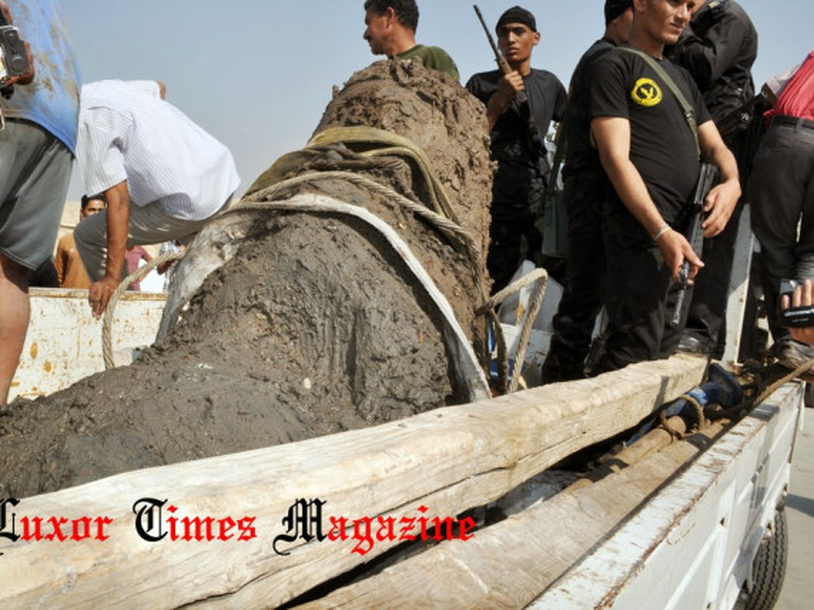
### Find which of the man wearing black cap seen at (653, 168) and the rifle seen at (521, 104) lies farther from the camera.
The farther one is the rifle.

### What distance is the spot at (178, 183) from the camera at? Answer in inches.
About 144.3 inches.

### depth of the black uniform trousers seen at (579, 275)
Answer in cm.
I'd say 324.7 centimeters.

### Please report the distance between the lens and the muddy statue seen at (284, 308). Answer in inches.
82.7 inches, roughly.

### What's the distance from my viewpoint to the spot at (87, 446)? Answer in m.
The camera is 1.651 meters from the spot at (87, 446).

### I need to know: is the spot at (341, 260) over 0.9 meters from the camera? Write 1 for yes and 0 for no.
1

